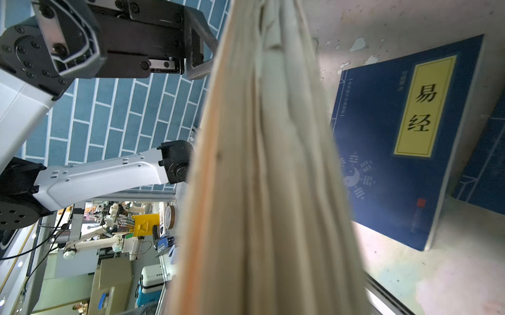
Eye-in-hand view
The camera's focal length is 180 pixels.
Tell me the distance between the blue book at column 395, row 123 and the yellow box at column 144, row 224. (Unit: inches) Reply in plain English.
It comes to 36in.
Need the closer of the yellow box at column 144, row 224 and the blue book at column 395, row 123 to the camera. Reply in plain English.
Looks like the blue book.
